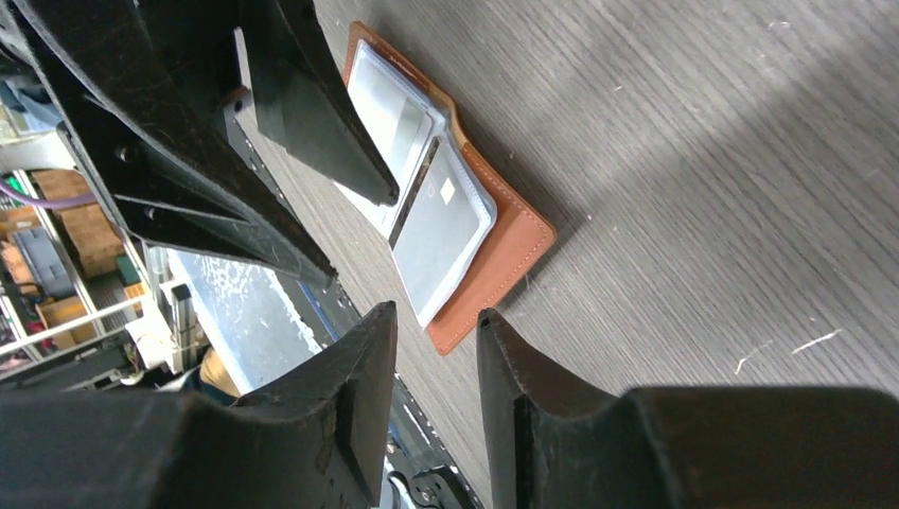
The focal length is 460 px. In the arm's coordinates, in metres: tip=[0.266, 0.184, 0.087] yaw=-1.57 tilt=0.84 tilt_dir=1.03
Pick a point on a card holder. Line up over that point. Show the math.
Card holder: pixel (519, 239)
Going straight down, the gripper lands at: (542, 252)
Gap right in the picture ≈ -0.011 m
Gap up in the picture ≈ 0.003 m
Picture right, in the arm's axes = (cos(yaw), sin(yaw)) = (cos(-1.57), sin(-1.57)) = (0.001, -1.000)
Picture up, in the arm's axes = (-sin(yaw), cos(yaw)) = (1.000, 0.001)
Move = gap right × picture right + gap up × picture up = -0.011 × (0.001, -1.000) + 0.003 × (1.000, 0.001) = (0.003, 0.011) m
Target = tip + move = (0.266, 0.184) + (0.003, 0.011) = (0.269, 0.195) m
Distance to move = √(0.003² + 0.011²) = 0.011 m
Lined up already (within 0.02 m)? 0.011 < 0.02, so yes
